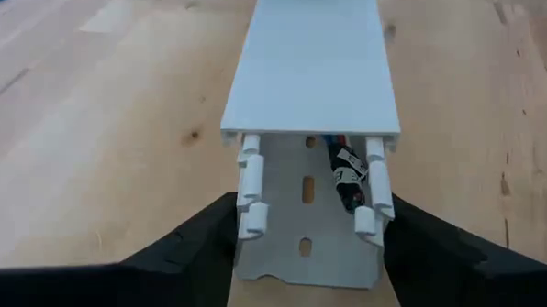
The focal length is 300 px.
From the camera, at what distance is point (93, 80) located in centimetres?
19.1

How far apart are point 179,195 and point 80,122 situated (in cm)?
8.2

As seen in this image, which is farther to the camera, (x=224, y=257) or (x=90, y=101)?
(x=90, y=101)

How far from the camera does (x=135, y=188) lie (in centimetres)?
14.3

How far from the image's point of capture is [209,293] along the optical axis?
0.072 m

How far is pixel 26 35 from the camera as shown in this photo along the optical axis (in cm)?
22.7

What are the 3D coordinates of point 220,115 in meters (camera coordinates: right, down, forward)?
(-0.029, -0.021, 0.166)

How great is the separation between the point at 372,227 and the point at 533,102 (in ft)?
0.493

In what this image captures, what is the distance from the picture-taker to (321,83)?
0.091 m

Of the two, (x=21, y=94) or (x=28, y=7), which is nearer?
(x=21, y=94)

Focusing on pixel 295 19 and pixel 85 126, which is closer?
pixel 295 19

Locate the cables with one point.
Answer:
(347,173)

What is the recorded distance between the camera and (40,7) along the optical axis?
0.818 feet

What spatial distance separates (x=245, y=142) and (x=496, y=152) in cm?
12.8

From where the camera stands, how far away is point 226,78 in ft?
0.600

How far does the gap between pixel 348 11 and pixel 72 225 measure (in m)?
0.149

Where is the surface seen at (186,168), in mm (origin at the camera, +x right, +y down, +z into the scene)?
(-43, 7, 147)

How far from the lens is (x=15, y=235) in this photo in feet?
0.437
